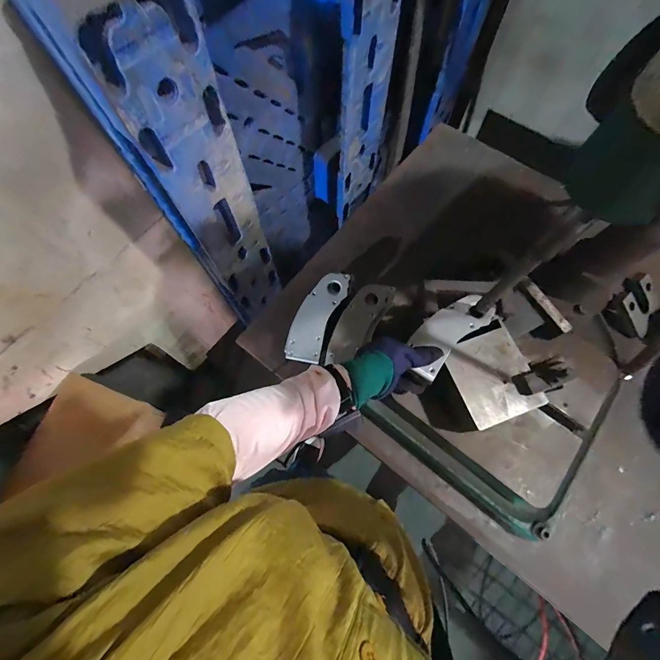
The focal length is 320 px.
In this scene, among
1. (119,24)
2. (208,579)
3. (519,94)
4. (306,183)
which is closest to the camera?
(208,579)

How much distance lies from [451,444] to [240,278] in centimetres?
60.4

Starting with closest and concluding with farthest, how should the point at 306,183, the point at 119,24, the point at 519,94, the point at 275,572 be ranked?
the point at 275,572 → the point at 119,24 → the point at 306,183 → the point at 519,94

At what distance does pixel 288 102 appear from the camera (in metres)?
0.715

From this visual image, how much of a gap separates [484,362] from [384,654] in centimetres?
38.6

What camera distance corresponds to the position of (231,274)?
777mm

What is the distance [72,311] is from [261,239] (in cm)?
44.3

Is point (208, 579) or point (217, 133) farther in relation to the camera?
point (217, 133)

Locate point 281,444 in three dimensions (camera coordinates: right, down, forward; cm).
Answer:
(-5.7, 13.6, 38.5)

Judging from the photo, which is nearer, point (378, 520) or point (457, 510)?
point (378, 520)

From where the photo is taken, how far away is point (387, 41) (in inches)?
25.27

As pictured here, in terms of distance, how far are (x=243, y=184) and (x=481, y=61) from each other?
3.356 feet

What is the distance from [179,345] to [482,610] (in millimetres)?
1356

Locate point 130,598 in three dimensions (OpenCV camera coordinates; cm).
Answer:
(-10.4, 14.0, 16.9)

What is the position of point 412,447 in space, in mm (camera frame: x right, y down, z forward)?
(147, 210, 577)

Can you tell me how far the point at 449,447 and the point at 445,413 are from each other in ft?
0.228

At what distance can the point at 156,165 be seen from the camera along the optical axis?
0.479m

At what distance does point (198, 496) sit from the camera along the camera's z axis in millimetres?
265

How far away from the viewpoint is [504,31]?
1.012 m

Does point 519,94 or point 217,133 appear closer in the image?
point 217,133

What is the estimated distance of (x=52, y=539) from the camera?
179 millimetres

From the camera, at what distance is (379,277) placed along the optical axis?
28.21 inches

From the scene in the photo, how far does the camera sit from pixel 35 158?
63.2 centimetres
